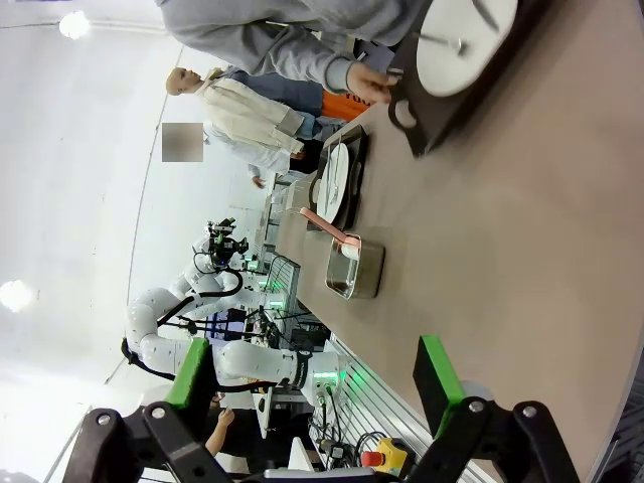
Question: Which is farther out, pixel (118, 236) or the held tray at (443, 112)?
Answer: Pixel (118, 236)

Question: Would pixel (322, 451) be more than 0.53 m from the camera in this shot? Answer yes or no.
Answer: Yes

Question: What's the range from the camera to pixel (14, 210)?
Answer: 3.92 m

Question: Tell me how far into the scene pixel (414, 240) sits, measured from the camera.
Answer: 0.60 m

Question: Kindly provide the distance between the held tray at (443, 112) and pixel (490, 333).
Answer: 0.33 m

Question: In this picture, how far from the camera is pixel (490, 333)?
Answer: 0.39 m

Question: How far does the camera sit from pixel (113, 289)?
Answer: 4.65 m

